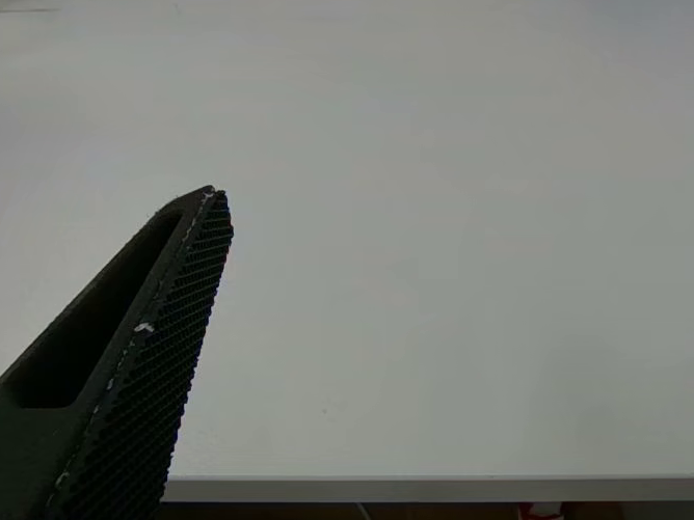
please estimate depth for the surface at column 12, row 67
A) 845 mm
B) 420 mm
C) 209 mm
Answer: B)
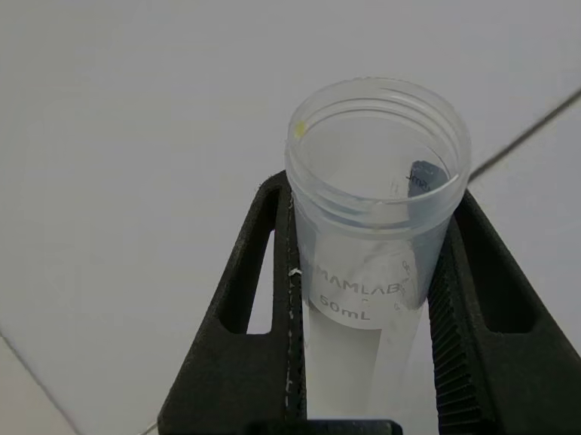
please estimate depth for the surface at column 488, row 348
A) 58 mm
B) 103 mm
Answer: B)
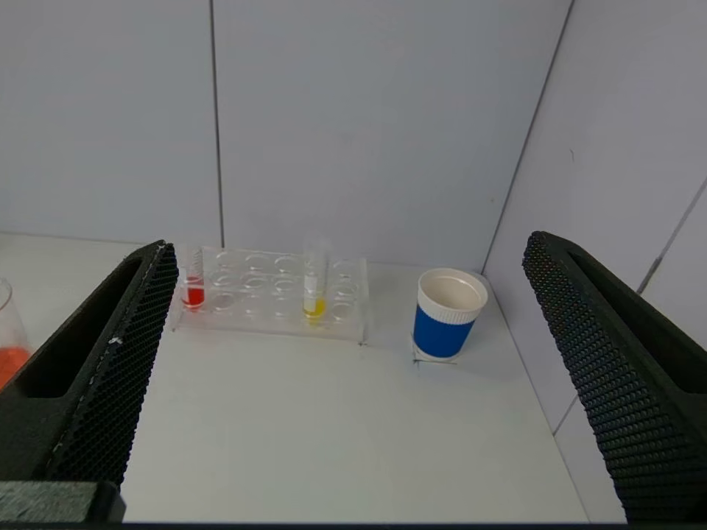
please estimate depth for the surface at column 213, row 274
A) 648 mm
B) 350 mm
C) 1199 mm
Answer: A)
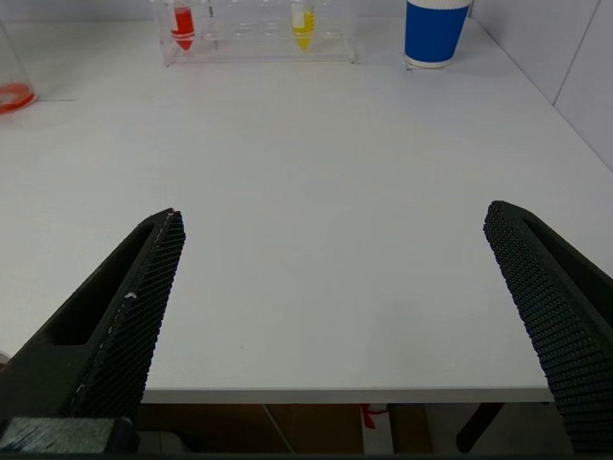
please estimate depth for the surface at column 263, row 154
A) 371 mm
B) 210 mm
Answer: A)
